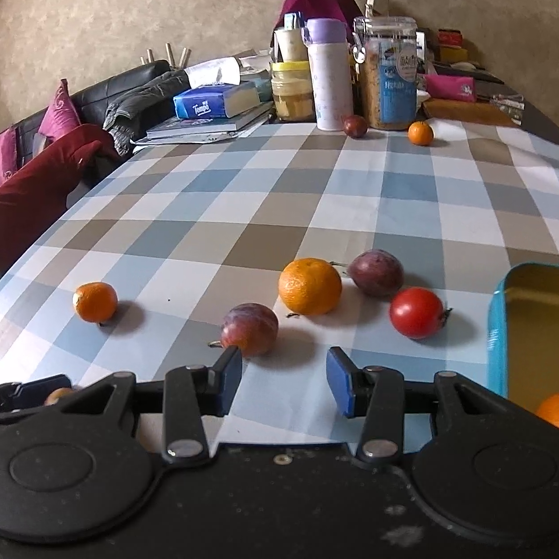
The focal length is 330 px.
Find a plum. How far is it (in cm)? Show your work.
Location: (250, 329)
Edge pixels: (222, 321), (276, 338)
Size in pixels = √((276 - 222)² + (338 - 321)²) = 57 px
Actual size ≈ 3.6 cm
Depth = focal length × actual size / size in pixels = 330 × 3.6 / 57 = 20.8 cm
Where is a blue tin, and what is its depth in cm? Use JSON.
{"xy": [499, 331], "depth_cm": 16.5}
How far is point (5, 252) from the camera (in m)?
0.408
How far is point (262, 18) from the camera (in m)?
1.311
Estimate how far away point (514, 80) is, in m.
1.101
